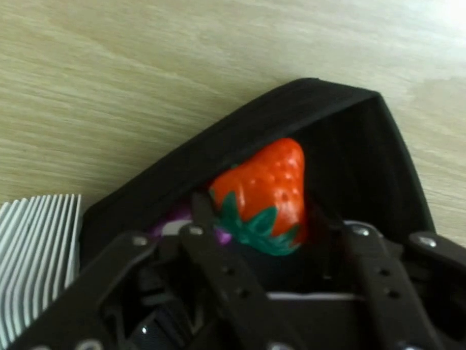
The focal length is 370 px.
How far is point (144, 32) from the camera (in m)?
0.20
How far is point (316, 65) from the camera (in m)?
0.23
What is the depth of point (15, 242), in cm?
18.6
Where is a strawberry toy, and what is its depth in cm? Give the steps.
Position in the image: (257, 190)
Endpoints: (256, 154), (259, 250)
Span in the image = sqrt((259 - 256)^2 + (250 - 154)^2) = 96 px
True span ≈ 4.0 cm
Depth = focal length * true span / span in the image = 370 * 4.0 / 96 = 15.4 cm
